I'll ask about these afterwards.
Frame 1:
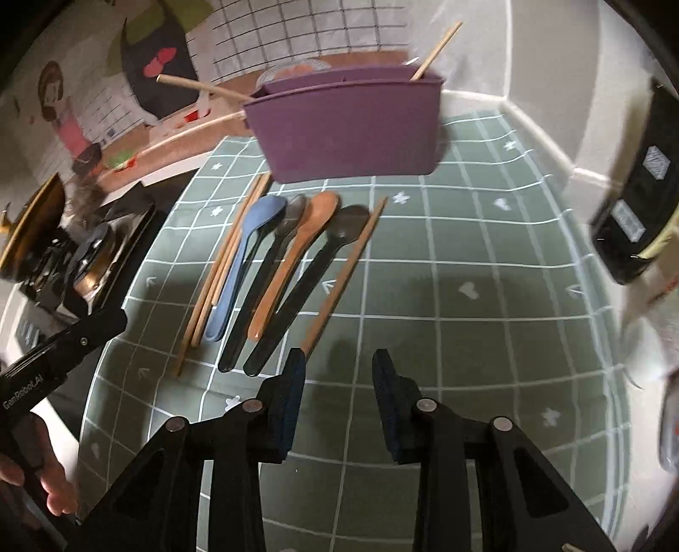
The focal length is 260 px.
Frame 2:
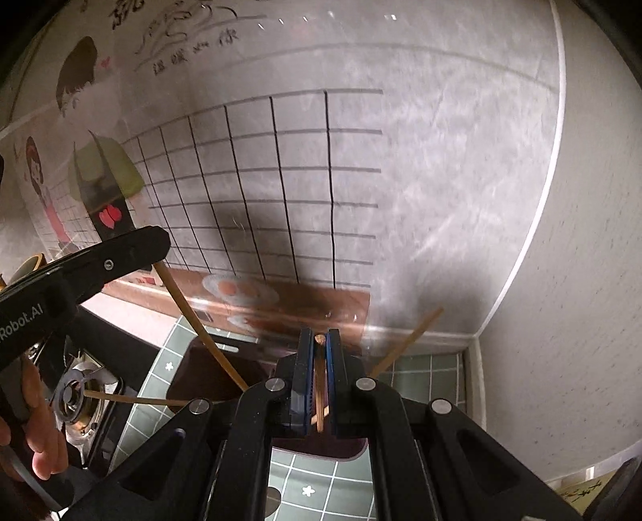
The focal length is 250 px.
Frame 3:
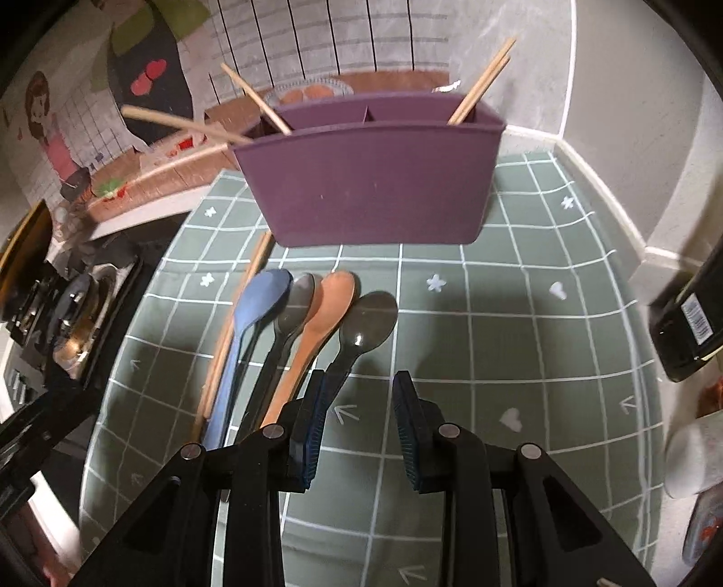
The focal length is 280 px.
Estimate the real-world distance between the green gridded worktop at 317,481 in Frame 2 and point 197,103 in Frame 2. The segment joining the green gridded worktop at 317,481 in Frame 2 and point 197,103 in Frame 2 has a length of 39.3 centimeters.
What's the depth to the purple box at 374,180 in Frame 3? The distance between the camera and the purple box at 374,180 in Frame 3 comes out to 17.2 centimeters.
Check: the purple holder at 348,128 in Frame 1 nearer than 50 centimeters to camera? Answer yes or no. yes
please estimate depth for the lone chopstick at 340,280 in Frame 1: The distance from the camera to the lone chopstick at 340,280 in Frame 1 is 18.8 centimeters.
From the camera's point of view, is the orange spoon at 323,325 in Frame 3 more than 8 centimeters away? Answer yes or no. yes
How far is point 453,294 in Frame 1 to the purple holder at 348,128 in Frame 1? Measured in 3D, the distance from point 453,294 in Frame 1 to the purple holder at 348,128 in Frame 1 is 17.1 centimeters.
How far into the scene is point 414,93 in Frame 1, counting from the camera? Point 414,93 in Frame 1 appears at a camera distance of 16.9 centimeters.
